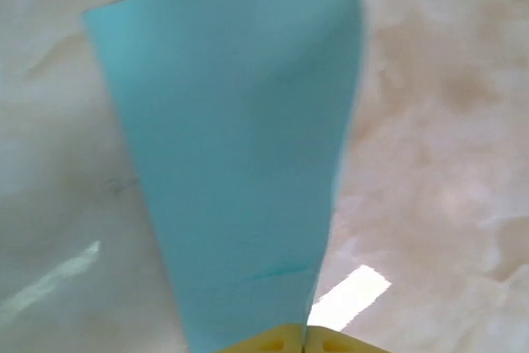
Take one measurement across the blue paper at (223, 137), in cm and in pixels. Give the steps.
Physical size ≈ 8.9 cm
Edges: (135, 166), (353, 96)
Apparent size = √((353 - 135)² + (166 - 96)²) = 229 px
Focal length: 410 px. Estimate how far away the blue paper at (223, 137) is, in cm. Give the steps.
Distance from the camera = focal length · physical size / apparent size = 410 · 8.9 / 229 = 15.9 cm
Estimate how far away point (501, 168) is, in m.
0.198
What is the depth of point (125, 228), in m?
0.138
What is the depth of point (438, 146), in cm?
18.5
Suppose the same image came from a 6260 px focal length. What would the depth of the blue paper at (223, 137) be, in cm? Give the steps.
Distance from the camera = focal length · physical size / apparent size = 6260 · 8.9 / 229 = 243.3 cm
